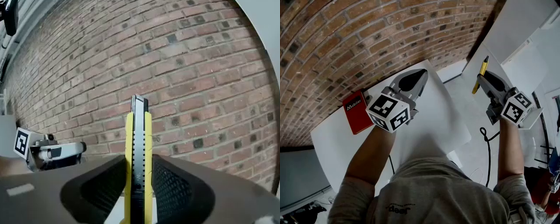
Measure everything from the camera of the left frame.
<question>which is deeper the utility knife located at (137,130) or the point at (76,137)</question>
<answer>point at (76,137)</answer>
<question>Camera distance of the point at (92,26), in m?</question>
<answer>0.518</answer>
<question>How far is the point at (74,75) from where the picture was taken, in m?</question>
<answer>0.576</answer>
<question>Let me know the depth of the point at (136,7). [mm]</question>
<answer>436</answer>
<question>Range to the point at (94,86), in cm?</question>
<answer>53.9</answer>
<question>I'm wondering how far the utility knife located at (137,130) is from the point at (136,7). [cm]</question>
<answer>66.7</answer>
